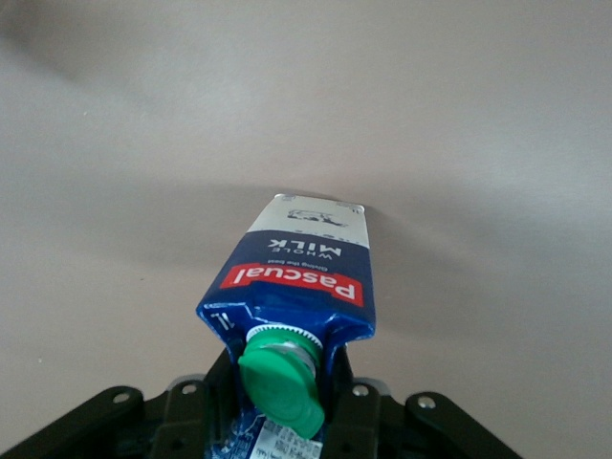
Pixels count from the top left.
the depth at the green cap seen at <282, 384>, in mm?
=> 119 mm
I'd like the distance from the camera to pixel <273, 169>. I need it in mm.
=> 334 mm
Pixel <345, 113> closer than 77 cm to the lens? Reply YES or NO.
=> YES
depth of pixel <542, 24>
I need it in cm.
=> 30 cm
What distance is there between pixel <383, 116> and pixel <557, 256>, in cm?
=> 21 cm
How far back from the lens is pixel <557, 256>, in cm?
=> 34 cm
